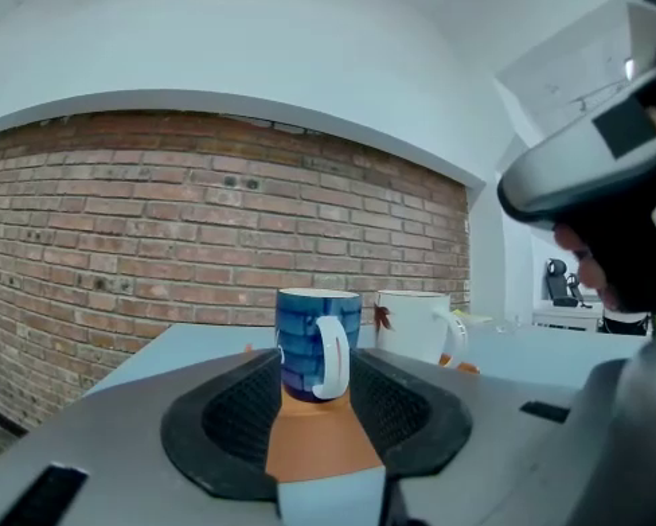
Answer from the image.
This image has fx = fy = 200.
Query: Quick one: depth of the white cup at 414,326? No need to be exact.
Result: ~18 centimeters
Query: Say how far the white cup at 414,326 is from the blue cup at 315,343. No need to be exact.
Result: ~9 centimeters
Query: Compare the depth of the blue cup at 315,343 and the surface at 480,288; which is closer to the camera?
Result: the blue cup at 315,343
